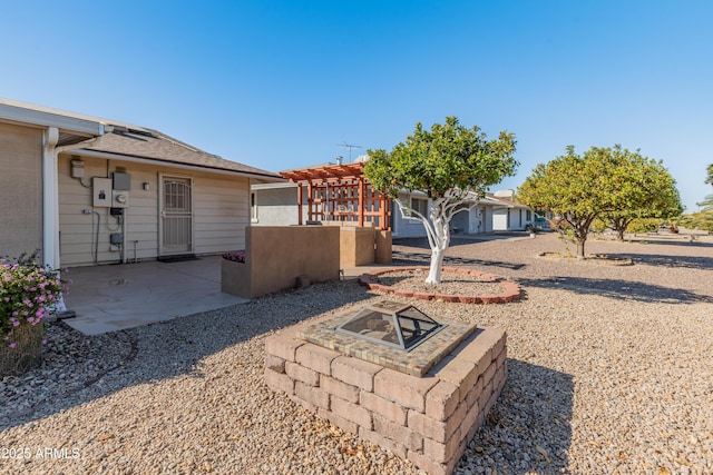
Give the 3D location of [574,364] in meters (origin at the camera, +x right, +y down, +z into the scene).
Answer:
(2.01, 1.17, 3.09)

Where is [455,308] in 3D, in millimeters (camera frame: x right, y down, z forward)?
(1379, 997, 4684)

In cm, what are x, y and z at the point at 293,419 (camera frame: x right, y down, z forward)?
(-41, 118, 217)

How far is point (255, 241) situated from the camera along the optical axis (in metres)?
5.13

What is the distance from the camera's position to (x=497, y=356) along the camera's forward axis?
2.49 metres

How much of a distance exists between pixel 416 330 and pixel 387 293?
298cm

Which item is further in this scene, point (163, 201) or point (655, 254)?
point (655, 254)

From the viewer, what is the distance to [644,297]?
229 inches

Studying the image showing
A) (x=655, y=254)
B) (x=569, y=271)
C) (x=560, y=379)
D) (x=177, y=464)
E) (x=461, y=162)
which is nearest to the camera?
(x=177, y=464)

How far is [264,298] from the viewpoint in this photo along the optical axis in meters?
5.17

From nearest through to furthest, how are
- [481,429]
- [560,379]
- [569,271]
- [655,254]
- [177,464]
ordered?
[177,464] → [481,429] → [560,379] → [569,271] → [655,254]

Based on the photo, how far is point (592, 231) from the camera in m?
22.8

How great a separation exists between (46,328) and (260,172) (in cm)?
734

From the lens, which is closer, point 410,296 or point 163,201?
point 410,296

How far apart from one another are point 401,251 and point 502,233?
17.2m

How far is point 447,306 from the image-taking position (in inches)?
189

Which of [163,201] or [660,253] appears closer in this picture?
[163,201]

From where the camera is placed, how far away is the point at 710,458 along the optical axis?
190 centimetres

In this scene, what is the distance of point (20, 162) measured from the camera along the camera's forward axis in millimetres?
3957

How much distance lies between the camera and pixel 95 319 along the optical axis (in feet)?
13.1

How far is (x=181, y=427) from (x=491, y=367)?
6.78 ft

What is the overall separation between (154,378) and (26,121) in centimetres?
343

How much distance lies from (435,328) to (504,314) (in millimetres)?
2415
